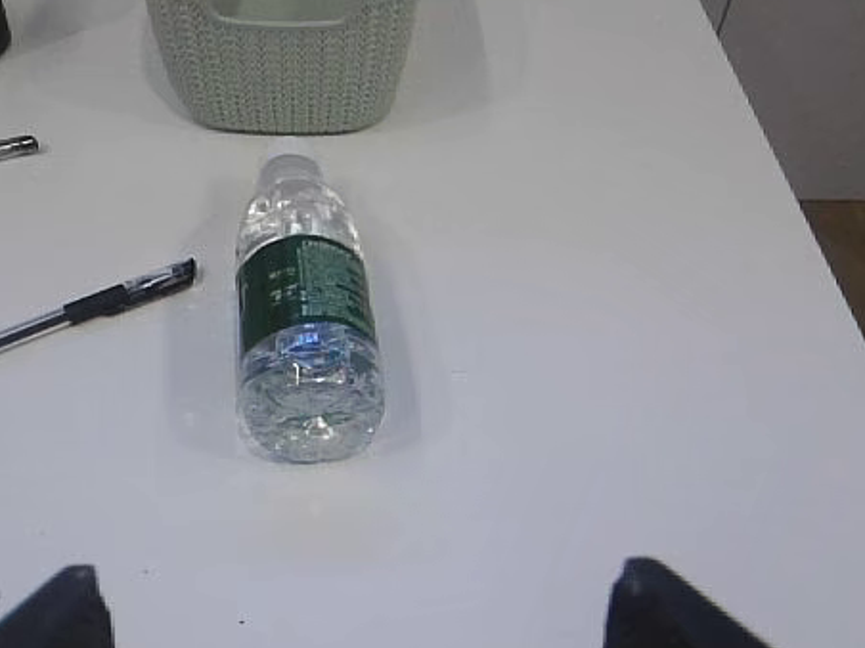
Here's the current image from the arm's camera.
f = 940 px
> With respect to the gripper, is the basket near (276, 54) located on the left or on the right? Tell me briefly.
I'm going with left.
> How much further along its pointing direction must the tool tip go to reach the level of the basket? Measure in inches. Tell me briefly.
Around 17 inches to go.
